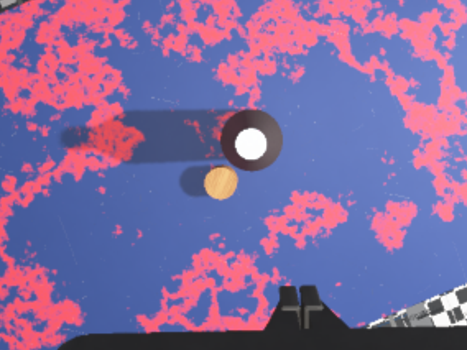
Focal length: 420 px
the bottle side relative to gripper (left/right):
left
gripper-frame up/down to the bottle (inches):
1 up
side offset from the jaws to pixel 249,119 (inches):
1 left
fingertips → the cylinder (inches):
17
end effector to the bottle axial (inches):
11
